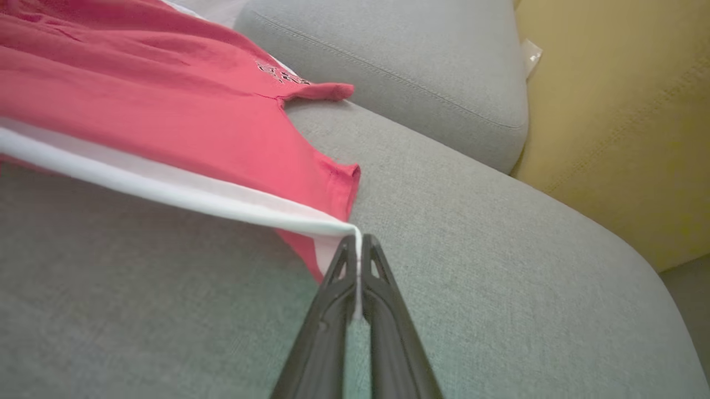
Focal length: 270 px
Between the yellow backrest near column 621, row 127 and the red garment near column 167, row 111, the more distant from the lens is the yellow backrest.
The distance between the lens and the grey cushion near column 471, row 250 is 21.0 cm.
Between the spot at column 475, row 189 and the spot at column 398, row 74, the nearer to the camera turns out to be the spot at column 475, row 189.
Between the yellow backrest near column 621, row 127 and the grey cushion near column 471, row 250, the distance is 32.2 cm.
Measured from the camera, the spot at column 158, row 296 is 13.4 cm away.
The depth of the spot at column 214, row 316 is 13.6 cm.
Taking depth into account, the spot at column 158, row 296 and the red garment near column 167, row 111 are 12.4 cm apart.
As the crow flies, the spot at column 475, row 189 to the spot at column 246, row 78 is 23.2 cm.
